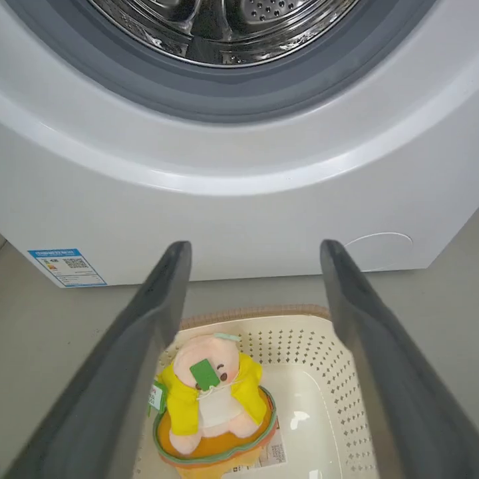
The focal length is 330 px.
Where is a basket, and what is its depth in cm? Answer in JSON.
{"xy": [290, 341], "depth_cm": 41.9}
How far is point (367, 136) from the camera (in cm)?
33.4
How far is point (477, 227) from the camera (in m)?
0.629
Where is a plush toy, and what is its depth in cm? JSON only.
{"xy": [210, 378], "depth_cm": 33.3}
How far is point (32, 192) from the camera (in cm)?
34.5
